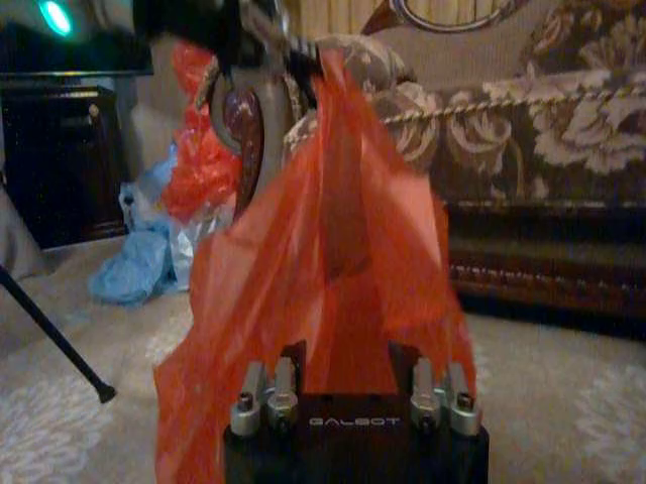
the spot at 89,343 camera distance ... 958 mm.
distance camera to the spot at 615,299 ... 738 mm.
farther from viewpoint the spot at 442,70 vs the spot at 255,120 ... The spot at 442,70.
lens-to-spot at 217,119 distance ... 1115 mm.
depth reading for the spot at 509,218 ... 815 mm.
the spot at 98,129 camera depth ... 1911 mm.
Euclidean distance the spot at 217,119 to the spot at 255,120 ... 156 mm.
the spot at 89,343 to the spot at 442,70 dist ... 1594 mm.
